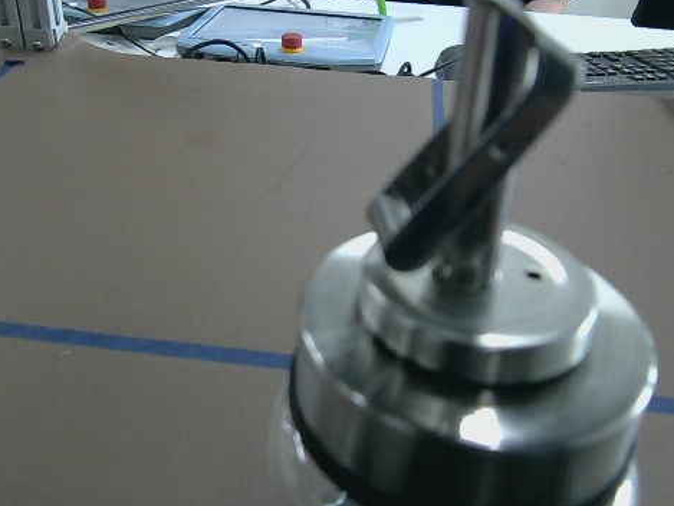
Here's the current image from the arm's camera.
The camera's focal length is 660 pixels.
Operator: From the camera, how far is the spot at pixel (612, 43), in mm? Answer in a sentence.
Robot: Measured from the camera, the spot at pixel (612, 43) is 1108 millimeters away.
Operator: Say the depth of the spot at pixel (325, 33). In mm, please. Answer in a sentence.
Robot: The z-distance from the camera to the spot at pixel (325, 33) is 983 millimeters.
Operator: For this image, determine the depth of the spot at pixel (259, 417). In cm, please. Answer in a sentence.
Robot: The spot at pixel (259, 417) lies at roughly 29.2 centimeters from the camera.
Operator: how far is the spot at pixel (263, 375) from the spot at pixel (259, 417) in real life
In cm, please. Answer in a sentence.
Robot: Measured in 3D, the distance from the spot at pixel (259, 417) to the spot at pixel (263, 375) is 2.5 centimeters.
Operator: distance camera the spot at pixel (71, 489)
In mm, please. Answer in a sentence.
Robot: The range from the camera to the spot at pixel (71, 489) is 257 millimeters.
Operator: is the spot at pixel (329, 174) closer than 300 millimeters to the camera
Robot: no
